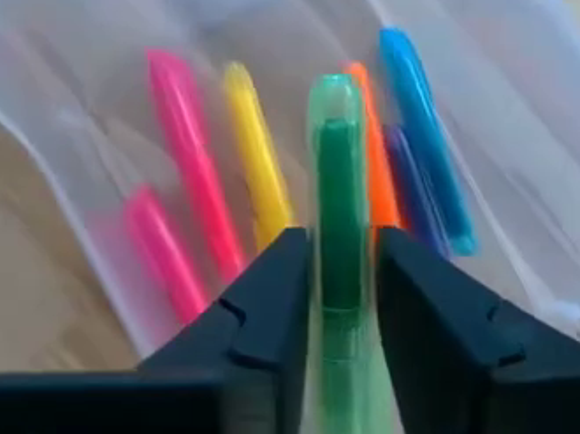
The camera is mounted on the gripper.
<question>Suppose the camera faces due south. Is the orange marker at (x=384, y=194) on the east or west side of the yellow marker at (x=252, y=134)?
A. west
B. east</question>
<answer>A.</answer>
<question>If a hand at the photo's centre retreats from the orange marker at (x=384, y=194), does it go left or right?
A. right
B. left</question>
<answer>B.</answer>
